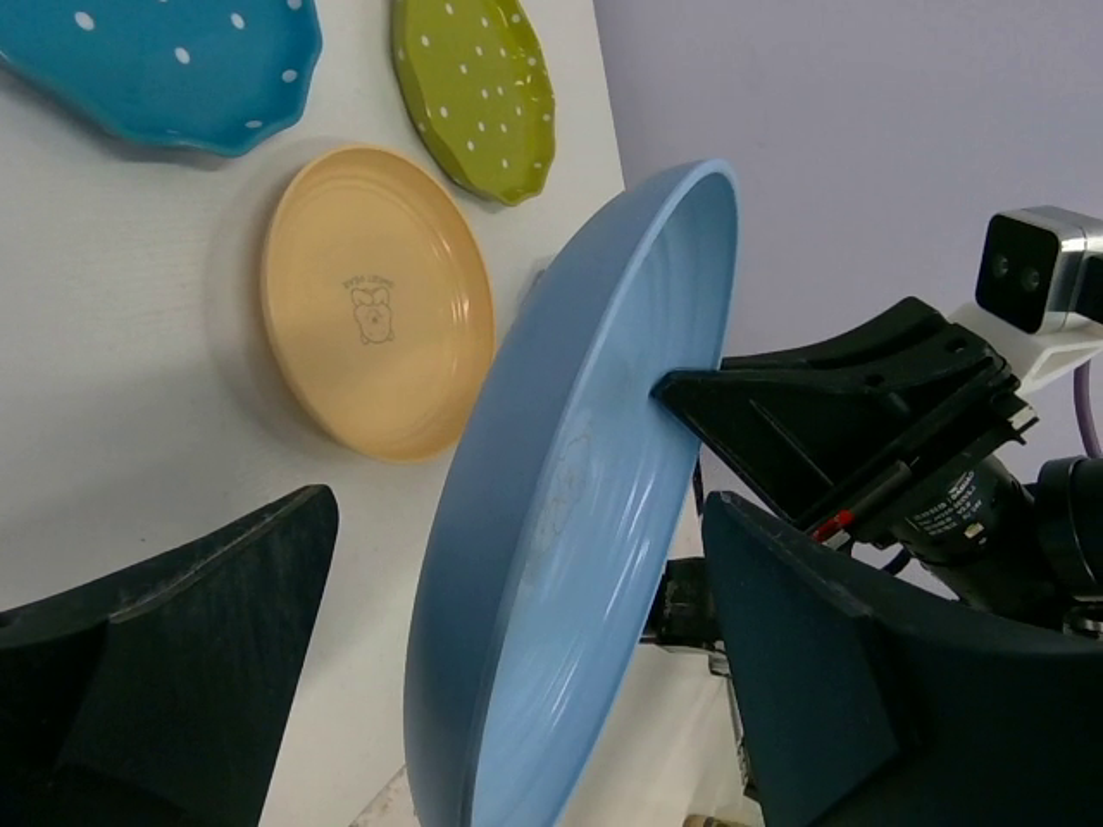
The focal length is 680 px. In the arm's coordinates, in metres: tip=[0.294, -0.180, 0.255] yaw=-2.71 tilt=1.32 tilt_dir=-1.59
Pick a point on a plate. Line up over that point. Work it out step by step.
Plate: at (569, 569)
Where the gripper would land: (30, 515)
Gap right in the picture ≈ 0.084 m
Gap up in the picture ≈ -0.018 m
Picture right, in the arm's axes = (cos(yaw), sin(yaw)) = (cos(-2.71), sin(-2.71)) = (-0.908, -0.418)
Picture up, in the arm's axes = (-sin(yaw), cos(yaw)) = (0.418, -0.908)
Move = gap right × picture right + gap up × picture up = 0.084 × (-0.908, -0.418) + (-0.018) × (0.418, -0.908) = (-0.084, -0.019) m
New position = tip + move = (0.294, -0.180) + (-0.084, -0.019) = (0.210, -0.199) m
Distance to move = √((-0.084)² + (-0.019)²) = 0.086 m
Lined up to begin with (within 0.02 m)? 0.086 ≥ 0.02, so no
